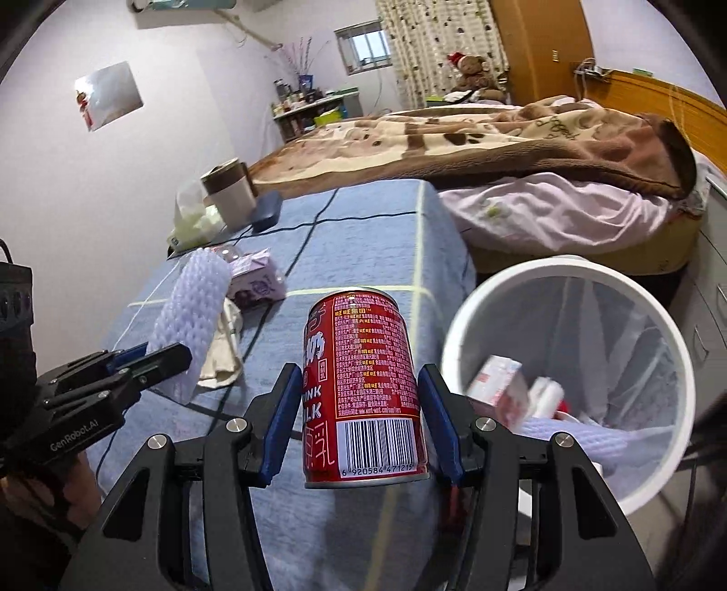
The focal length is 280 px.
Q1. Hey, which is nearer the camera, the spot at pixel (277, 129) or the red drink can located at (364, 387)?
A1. the red drink can located at (364, 387)

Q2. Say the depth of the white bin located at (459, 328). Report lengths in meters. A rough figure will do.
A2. approx. 0.21 meters

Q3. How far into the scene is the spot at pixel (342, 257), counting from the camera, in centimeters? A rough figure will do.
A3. approx. 34 centimeters

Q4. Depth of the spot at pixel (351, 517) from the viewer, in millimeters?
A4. approx. 136 millimeters

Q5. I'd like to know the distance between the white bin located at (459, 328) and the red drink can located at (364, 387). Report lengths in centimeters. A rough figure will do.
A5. approx. 14 centimeters

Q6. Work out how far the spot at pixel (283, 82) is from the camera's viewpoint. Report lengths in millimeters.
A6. approx. 2089 millimeters

